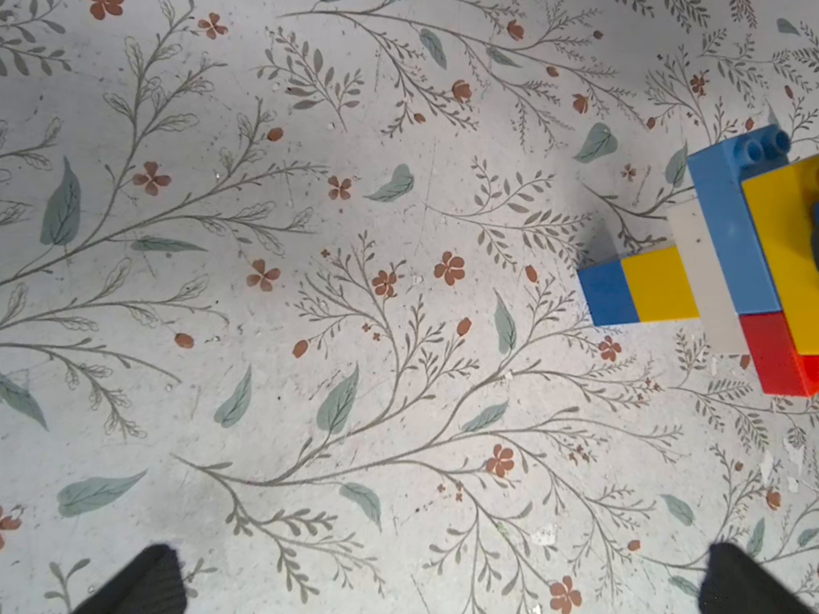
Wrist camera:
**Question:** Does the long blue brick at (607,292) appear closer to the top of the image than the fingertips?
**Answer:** yes

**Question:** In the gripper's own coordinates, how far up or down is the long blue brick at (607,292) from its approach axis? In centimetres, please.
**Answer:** down 5.4 cm

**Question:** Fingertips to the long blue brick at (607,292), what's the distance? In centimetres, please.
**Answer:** 21.6 cm

